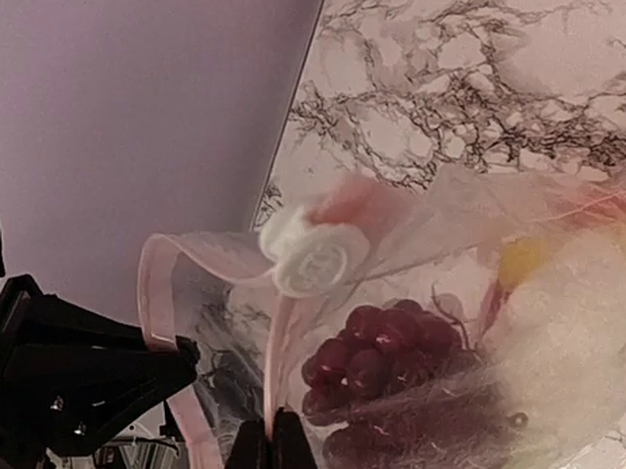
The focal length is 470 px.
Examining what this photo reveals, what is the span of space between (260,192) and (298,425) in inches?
24.82

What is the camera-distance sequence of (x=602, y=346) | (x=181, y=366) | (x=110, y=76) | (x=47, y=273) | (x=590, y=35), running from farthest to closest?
(x=47, y=273) → (x=110, y=76) → (x=590, y=35) → (x=602, y=346) → (x=181, y=366)

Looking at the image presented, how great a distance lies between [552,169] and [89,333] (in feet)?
1.16

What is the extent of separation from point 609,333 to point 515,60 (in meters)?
0.25

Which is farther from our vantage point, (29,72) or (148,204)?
(148,204)

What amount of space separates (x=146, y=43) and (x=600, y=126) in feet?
1.81

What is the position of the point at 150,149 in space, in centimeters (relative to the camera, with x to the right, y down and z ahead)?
(-23.1, -12.1, 63.1)

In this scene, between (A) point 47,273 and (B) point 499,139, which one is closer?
(B) point 499,139

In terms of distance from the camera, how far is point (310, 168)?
23.84 inches

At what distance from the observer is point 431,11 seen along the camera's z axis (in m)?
0.46

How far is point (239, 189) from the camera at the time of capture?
2.408 feet

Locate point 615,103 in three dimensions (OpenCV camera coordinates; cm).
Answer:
(24.3, -9.7, 30.8)

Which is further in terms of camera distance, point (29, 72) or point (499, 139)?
point (29, 72)

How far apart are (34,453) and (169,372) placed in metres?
0.08

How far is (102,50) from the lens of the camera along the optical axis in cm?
54.2

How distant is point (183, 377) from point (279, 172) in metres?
0.49

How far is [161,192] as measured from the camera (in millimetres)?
663

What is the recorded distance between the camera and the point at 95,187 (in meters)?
0.60

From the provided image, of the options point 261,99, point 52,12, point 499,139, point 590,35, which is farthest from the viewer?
point 261,99

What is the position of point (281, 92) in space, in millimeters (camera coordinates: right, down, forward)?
(-47, -223, 712)

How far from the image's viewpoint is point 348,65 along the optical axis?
56.5 centimetres

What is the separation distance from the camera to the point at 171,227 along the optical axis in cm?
69.2

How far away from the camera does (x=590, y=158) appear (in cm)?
32.5
